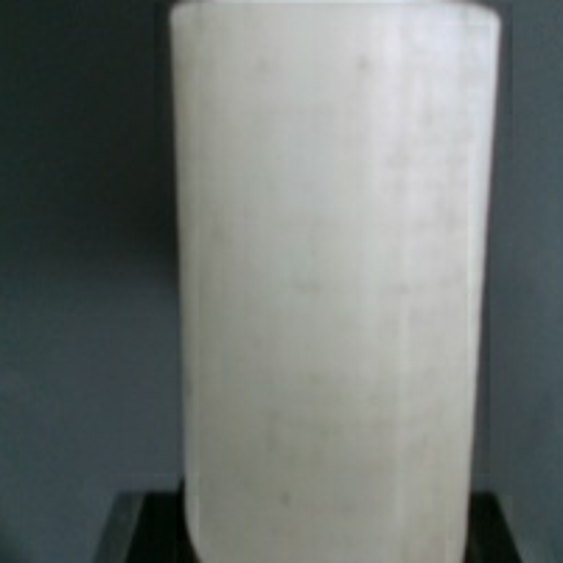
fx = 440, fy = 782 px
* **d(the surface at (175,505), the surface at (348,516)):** 0.04 m
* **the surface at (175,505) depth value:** 0.09 m
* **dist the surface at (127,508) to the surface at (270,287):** 0.05 m
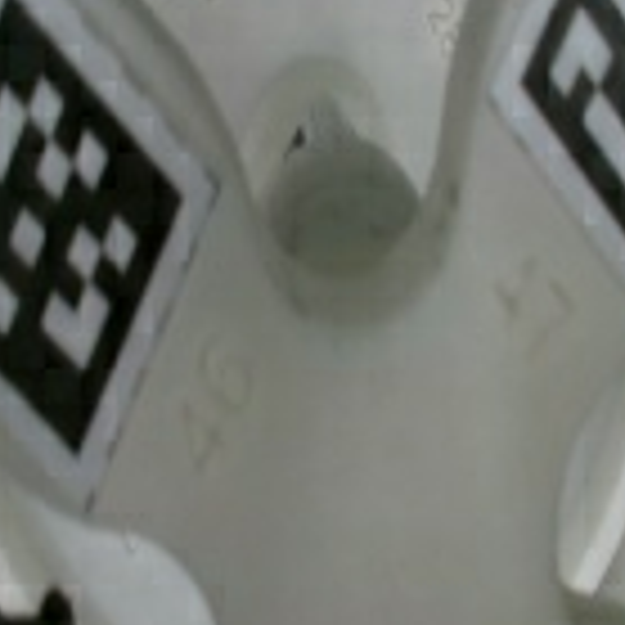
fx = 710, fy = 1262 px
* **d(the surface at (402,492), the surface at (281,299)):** 0.02 m
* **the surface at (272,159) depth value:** 0.18 m
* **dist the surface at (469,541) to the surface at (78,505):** 0.04 m
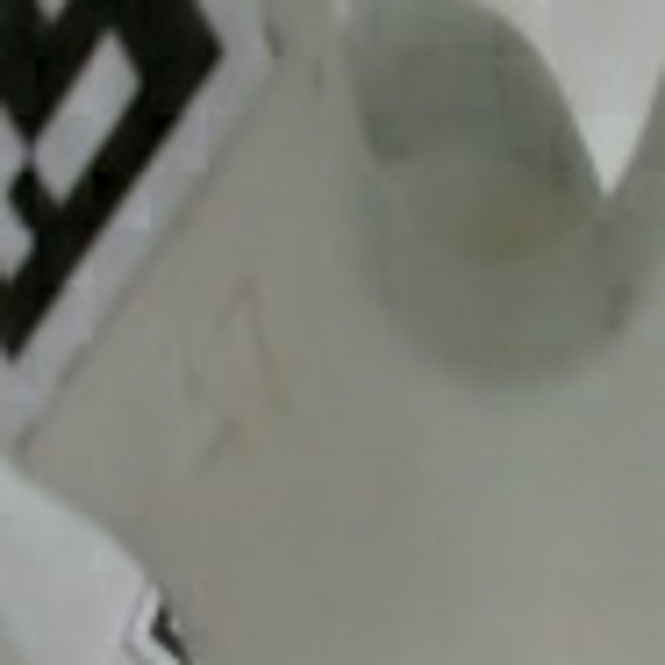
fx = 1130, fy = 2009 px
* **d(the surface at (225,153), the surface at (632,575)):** 0.03 m
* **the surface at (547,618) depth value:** 0.08 m
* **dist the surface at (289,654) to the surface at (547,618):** 0.02 m
